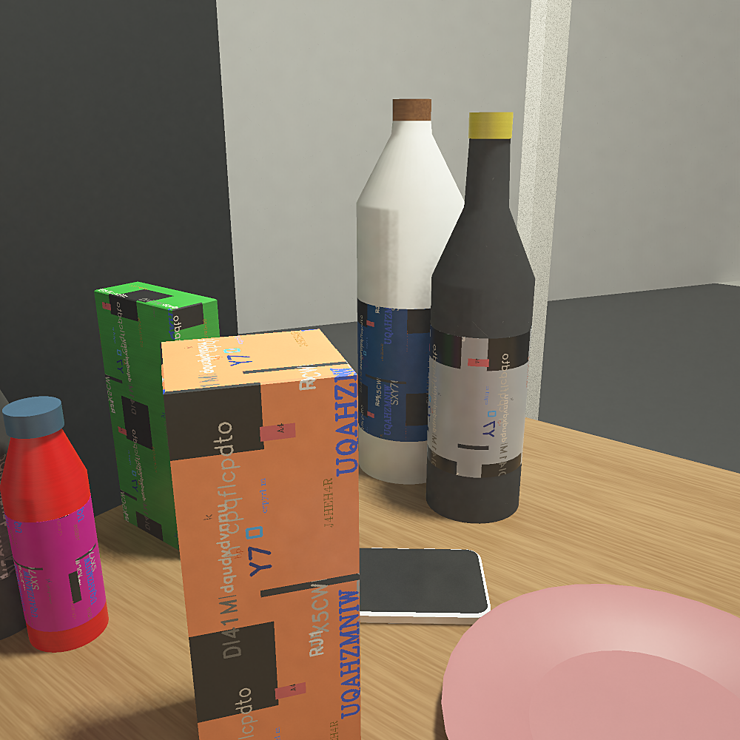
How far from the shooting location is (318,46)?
316.8 cm

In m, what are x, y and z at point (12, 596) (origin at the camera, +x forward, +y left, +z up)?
(0.437, 0.216, -0.136)

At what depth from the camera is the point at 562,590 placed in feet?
1.493

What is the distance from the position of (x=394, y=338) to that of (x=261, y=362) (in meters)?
0.291

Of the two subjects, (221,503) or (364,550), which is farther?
(364,550)

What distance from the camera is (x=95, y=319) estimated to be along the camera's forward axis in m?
0.848

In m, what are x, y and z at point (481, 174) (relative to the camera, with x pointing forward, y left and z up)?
(0.498, -0.077, 0.135)

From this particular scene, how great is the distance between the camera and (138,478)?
1.762 feet

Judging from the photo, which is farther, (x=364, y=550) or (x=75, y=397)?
(x=75, y=397)

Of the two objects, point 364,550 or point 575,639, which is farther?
point 364,550

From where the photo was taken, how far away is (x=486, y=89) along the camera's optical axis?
351.3 cm

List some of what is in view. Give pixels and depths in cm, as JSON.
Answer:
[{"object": "box", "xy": [268, 532], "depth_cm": 29.8}]

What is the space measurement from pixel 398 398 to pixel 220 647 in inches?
12.41

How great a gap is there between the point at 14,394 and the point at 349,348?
2457 mm

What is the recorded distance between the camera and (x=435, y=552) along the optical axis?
0.511 metres

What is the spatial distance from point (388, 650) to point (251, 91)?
3.069 metres

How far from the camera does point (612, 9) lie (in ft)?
11.894

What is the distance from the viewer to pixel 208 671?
0.311 meters
